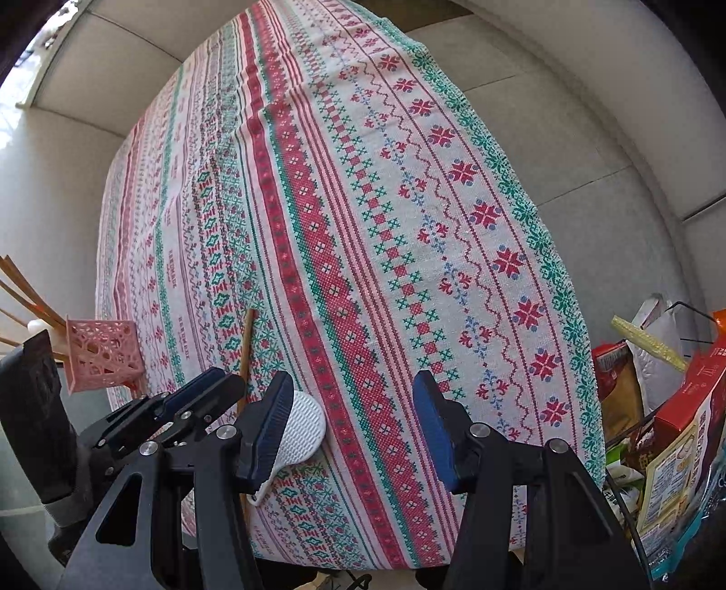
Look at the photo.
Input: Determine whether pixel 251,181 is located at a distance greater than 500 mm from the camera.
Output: no
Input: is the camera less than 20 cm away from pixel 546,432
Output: yes
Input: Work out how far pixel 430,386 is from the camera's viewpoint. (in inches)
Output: It's 4.2 in away.
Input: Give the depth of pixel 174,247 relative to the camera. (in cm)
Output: Looks like 23.7 cm.
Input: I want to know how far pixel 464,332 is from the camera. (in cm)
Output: That's 14.1 cm.
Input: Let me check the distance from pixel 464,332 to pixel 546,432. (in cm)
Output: Roughly 7.9 cm.
